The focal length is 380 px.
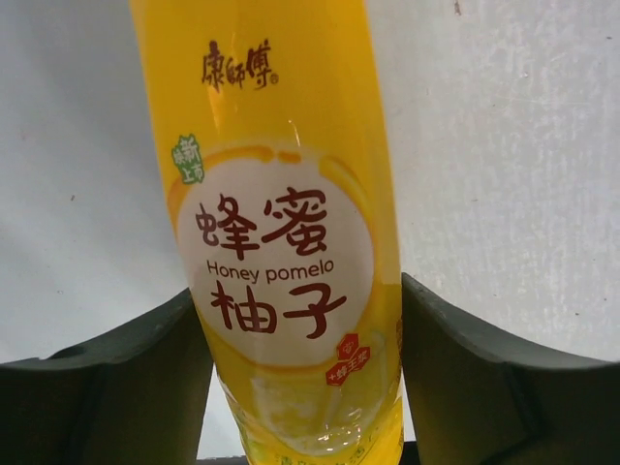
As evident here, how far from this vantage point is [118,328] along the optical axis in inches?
3.64

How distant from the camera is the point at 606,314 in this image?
164mm

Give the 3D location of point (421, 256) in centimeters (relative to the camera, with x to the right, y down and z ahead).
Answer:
(4.4, 0.8, 15.4)

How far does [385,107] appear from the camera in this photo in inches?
4.75

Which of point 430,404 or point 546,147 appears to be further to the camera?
point 546,147

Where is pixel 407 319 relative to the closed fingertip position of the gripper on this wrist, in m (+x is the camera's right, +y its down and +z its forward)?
(0.033, 0.010, -0.025)

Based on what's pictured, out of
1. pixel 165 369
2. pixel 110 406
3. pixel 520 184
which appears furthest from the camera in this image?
pixel 520 184

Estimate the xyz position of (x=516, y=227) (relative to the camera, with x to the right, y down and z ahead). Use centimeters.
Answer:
(7.7, -0.3, 14.3)

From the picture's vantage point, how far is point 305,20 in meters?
0.074

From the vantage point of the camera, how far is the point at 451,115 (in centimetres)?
12.1

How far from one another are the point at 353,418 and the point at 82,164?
131 millimetres

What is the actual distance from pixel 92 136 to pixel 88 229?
4.4cm

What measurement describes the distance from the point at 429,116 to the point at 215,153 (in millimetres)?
74

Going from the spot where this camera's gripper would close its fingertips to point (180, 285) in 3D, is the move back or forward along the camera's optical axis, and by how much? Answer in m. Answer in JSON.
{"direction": "forward", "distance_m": 0.026}

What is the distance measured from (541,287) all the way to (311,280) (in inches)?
4.63

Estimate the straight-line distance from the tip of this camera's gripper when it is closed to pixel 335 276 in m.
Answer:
0.056

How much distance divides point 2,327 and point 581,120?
0.282 meters

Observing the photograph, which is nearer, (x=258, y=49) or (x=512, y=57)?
(x=258, y=49)

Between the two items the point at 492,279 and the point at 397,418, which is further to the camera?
the point at 492,279

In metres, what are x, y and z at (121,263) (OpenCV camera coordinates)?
(-0.087, 0.013, 0.170)

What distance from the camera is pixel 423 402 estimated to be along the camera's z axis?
0.110 metres

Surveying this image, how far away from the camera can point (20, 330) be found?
0.673 feet

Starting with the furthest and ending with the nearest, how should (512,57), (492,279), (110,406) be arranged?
1. (492,279)
2. (512,57)
3. (110,406)

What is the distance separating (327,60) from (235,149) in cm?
2.7

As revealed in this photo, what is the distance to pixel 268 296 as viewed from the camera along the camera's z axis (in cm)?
9.3

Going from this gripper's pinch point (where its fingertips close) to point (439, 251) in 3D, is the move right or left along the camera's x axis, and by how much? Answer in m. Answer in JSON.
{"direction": "right", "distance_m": 0.053}

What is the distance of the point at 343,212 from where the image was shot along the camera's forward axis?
8.9cm
